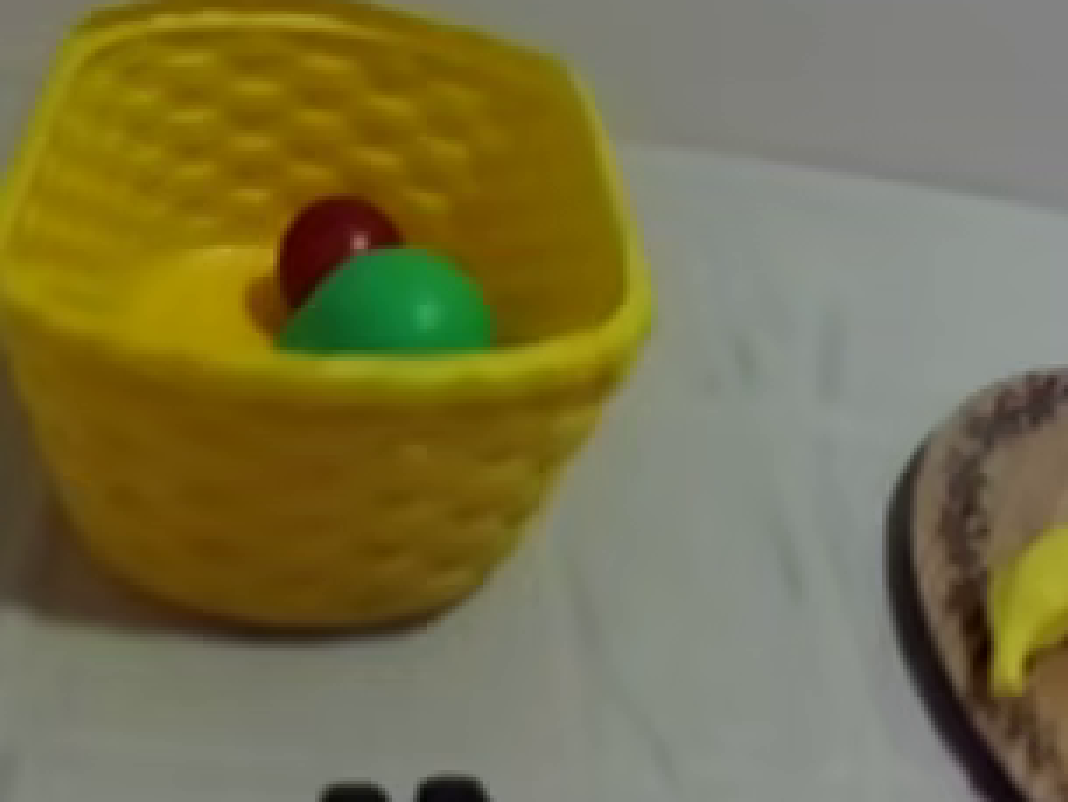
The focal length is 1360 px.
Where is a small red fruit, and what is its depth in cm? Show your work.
Position in the image: (334, 239)
Edges: (279, 270), (377, 208)
Size in the image = sqrt((377 - 279)^2 + (270 - 208)^2) = 116 px
Physical size ≈ 4.2 cm
Depth = focal length * physical size / size in the image = 1360 * 4.2 / 116 = 49.2 cm
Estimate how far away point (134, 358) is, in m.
0.319
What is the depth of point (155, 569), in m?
0.380
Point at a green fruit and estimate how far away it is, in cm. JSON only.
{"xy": [386, 313], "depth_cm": 42.7}
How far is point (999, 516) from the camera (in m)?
0.453
